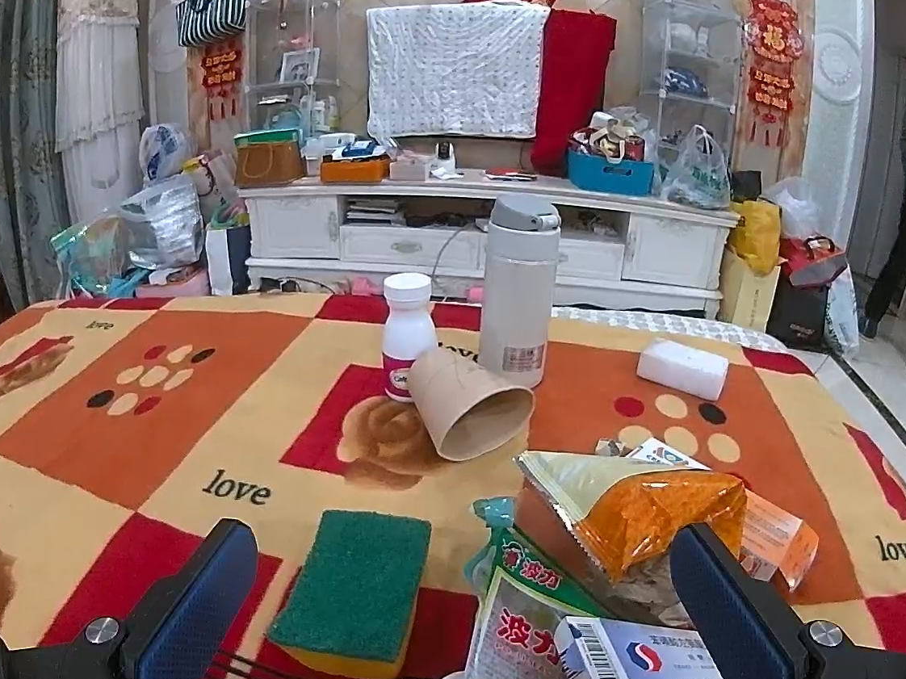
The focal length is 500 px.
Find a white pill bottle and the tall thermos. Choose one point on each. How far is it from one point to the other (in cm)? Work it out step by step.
White pill bottle: pixel (407, 333), depth ≈ 41.4 cm
Tall thermos: pixel (518, 289), depth ≈ 41.4 cm
Offset across the image ≈ 10.1 cm
Depth offset = 41.4 − 41.4 = 0.0 cm
Total distance = √(offset across the image² + depth offset²) = √(10.1² + 0.0²) = 10.1 cm
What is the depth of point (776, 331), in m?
1.752
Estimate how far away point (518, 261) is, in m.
0.400
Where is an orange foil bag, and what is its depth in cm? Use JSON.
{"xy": [641, 501], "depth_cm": 21.6}
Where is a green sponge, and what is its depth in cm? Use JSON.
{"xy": [354, 595], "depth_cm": 24.0}
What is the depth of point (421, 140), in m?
1.908
